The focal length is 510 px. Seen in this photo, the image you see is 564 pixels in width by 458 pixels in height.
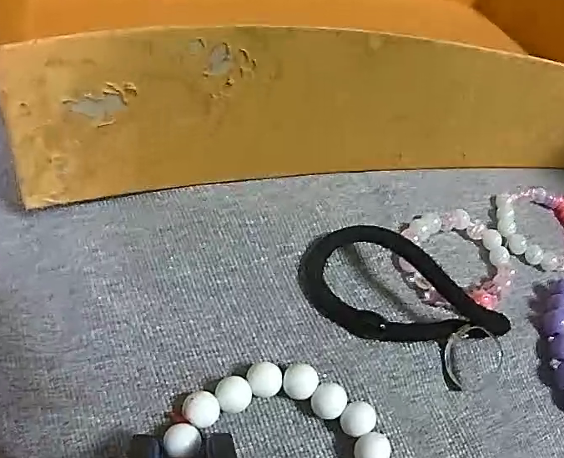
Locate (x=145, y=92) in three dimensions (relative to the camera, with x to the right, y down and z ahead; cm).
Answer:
(-3.7, -4.0, 13.9)

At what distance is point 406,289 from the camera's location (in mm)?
167

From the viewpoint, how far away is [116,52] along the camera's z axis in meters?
0.126

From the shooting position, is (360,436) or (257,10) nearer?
(360,436)

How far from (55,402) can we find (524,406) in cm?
14.3

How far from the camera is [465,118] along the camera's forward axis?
0.194 m

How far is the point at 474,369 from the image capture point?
0.152m

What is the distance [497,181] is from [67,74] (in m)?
0.183

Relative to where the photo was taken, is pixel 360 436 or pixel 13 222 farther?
pixel 13 222

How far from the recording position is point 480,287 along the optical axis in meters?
0.175

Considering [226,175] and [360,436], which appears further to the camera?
[226,175]

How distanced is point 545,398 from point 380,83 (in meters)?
0.117

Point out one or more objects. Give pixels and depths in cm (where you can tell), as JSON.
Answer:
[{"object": "white bead bracelet", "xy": [331, 404]}, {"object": "small metal ring", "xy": [471, 359]}, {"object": "open orange box", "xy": [302, 113], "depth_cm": 16.6}]

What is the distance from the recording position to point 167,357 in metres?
0.134

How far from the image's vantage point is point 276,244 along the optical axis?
0.547ft

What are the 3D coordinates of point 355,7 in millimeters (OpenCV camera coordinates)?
(54, -147, 317)

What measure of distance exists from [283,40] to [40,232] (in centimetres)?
9.8

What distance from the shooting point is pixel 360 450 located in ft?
0.407
